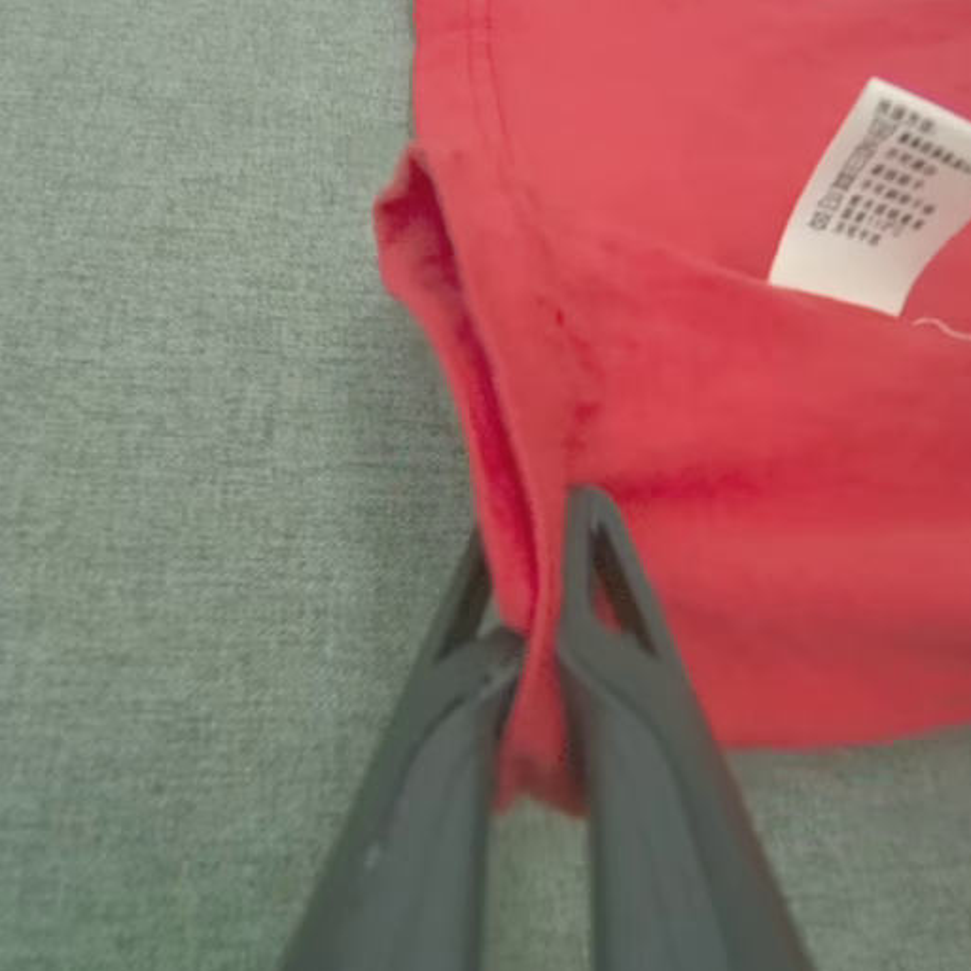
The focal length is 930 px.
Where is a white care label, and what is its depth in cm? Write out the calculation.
Pixel: (913, 171)
Edges: (847, 300), (947, 113)
Span in pixels = sqrt((947 - 847)^2 + (300 - 113)^2) = 212 px
Real span ≈ 3.4 cm
Depth = focal length * real span / span in pixels = 930 * 3.4 / 212 = 14.9 cm
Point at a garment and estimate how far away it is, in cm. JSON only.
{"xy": [962, 515], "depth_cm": 15.4}
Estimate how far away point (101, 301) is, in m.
0.155
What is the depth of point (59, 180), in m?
0.168
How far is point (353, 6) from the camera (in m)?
0.222
